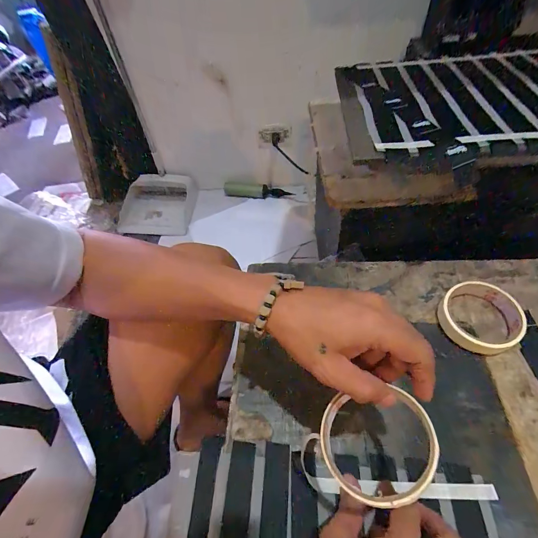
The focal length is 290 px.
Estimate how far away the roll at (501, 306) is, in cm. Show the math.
Edges: (437, 319), (526, 319)
True span across the view ≈ 11.2 cm
Span in pixels = 526 - 437 = 89 px
Depth = focal length * true span / span in pixels = 290 * 11.2 / 89 = 36.5 cm
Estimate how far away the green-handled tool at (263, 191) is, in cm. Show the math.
Edges: (224, 189), (295, 194)
True span across the view ≈ 27.4 cm
Span in pixels = sqrt((295 - 224)^2 + (194 - 189)^2) = 71 px
Depth = focal length * true span / span in pixels = 290 * 27.4 / 71 = 111.9 cm
